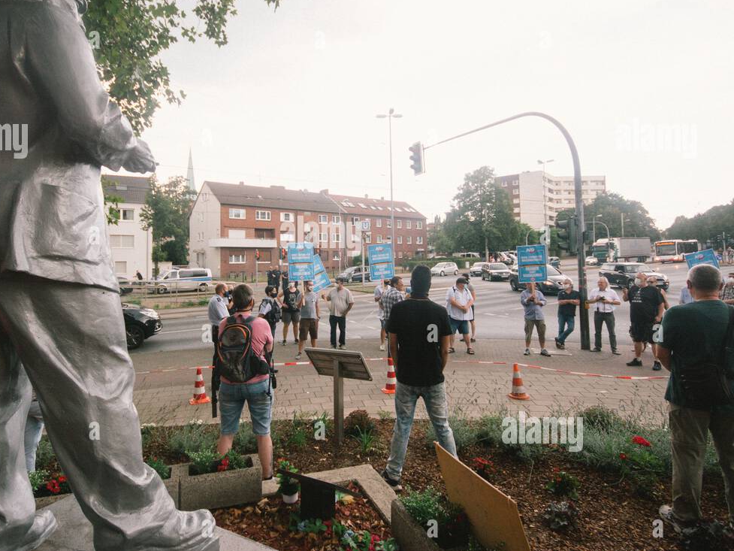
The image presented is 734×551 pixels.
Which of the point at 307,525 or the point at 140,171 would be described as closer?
the point at 140,171

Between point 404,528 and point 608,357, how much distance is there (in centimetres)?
964

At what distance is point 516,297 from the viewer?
25.5 metres

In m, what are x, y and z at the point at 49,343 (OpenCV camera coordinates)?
(-1.26, 0.27, 1.61)

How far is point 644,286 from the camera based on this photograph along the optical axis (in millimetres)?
10218

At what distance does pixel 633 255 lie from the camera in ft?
172

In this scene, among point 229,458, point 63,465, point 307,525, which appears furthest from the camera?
point 229,458

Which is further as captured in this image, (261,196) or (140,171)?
(261,196)

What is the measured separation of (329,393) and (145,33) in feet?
17.9

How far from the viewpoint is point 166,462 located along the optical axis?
12.8ft

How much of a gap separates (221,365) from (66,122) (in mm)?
2725

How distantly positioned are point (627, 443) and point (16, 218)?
4.88 meters

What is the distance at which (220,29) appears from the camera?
5084mm

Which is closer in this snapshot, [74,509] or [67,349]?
[67,349]

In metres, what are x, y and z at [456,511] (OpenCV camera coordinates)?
(0.47, 1.27, 2.44)

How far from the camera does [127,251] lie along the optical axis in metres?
45.1

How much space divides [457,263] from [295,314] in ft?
168

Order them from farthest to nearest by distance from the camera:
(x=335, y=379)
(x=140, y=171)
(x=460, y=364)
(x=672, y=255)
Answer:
1. (x=672, y=255)
2. (x=460, y=364)
3. (x=335, y=379)
4. (x=140, y=171)

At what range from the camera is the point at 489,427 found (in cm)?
468

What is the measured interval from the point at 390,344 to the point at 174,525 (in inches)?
111

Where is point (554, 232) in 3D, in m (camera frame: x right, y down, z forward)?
(5.12, -1.19, 12.79)

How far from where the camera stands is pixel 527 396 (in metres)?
6.99

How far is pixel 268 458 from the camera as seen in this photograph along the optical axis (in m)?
3.78
